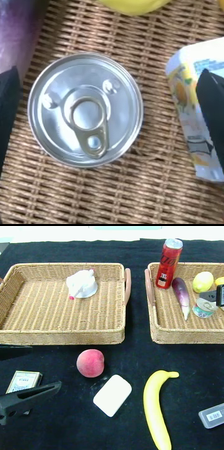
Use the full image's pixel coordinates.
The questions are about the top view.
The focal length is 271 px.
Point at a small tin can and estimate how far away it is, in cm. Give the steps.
Position in the image: (85, 110)
Edge pixels: (30, 128), (139, 92)
Size in the image = sqrt((139 - 30)^2 + (128 - 92)^2) = 115 px
Actual size ≈ 6.4 cm
Distance = focal length * actual size / size in the image = 271 * 6.4 / 115 = 15.1 cm
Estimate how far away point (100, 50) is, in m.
0.200
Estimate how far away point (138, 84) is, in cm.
19.7
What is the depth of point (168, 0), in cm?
18.0
